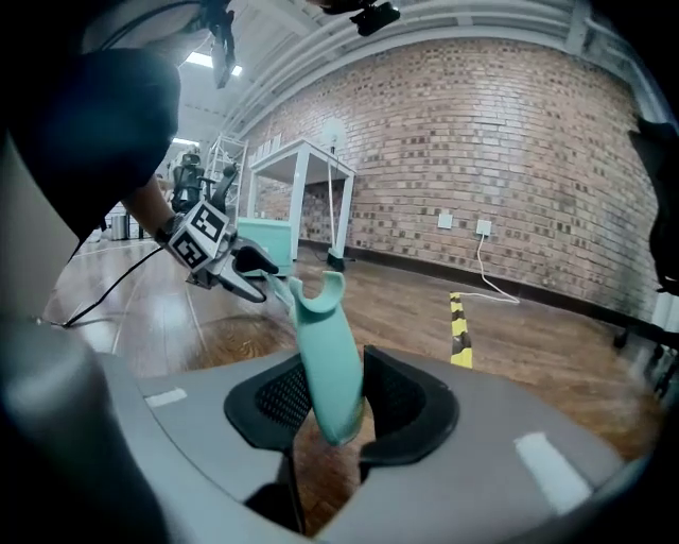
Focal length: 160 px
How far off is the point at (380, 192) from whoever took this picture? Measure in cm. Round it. It's roughly 118cm from the lens.
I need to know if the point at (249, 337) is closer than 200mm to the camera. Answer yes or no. no
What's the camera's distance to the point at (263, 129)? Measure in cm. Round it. Roughly 217cm from the viewpoint.
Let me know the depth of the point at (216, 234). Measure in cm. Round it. I'd say 23cm.
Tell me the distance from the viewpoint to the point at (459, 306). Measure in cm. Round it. The point at (459, 306) sits about 52cm away.
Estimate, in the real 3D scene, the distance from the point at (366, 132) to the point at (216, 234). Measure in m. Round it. I'd say 1.55m.
